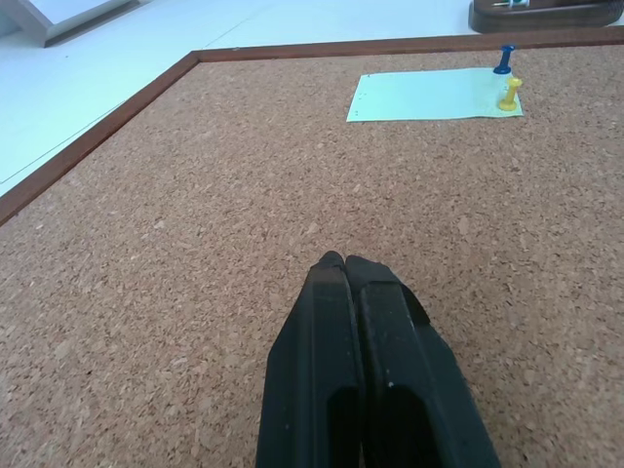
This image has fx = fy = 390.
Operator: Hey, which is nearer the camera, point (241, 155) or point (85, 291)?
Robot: point (85, 291)
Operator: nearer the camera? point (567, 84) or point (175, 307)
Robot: point (175, 307)
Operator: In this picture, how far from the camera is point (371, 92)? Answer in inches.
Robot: 7.9
